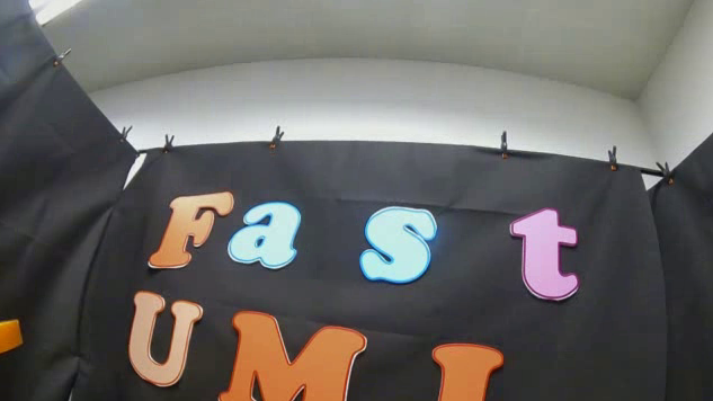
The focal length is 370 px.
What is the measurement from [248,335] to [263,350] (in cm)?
4.6

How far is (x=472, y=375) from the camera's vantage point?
2.065 ft

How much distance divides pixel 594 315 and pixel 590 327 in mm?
34

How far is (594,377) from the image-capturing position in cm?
58.7

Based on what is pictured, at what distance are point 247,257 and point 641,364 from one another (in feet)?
3.215

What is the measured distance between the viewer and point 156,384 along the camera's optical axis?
59.8 cm

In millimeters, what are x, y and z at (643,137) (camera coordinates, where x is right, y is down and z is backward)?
(2076, -651, -2032)

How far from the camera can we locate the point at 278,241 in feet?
2.542

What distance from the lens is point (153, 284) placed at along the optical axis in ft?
2.402

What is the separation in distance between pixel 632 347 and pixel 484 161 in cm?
66.3

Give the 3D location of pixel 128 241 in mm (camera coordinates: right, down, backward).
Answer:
(-583, 88, -785)

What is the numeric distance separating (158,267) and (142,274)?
0.162ft

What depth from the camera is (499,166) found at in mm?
892

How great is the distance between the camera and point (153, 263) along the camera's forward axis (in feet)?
2.507

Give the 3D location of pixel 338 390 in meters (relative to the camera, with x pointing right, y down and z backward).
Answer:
(-0.045, 0.423, -0.628)

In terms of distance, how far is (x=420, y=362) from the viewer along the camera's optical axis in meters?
0.660

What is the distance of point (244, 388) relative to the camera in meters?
0.608

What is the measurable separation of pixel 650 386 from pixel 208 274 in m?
1.091
